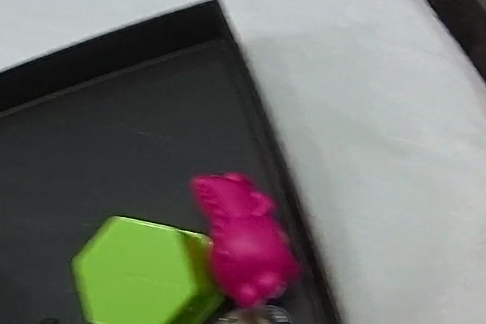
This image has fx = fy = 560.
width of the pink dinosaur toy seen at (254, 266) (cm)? 2.9 cm
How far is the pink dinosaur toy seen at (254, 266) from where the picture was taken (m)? 0.223 m
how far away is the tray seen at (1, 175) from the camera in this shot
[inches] 12.3 in
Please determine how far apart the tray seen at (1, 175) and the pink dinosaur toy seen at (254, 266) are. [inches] 6.4 in
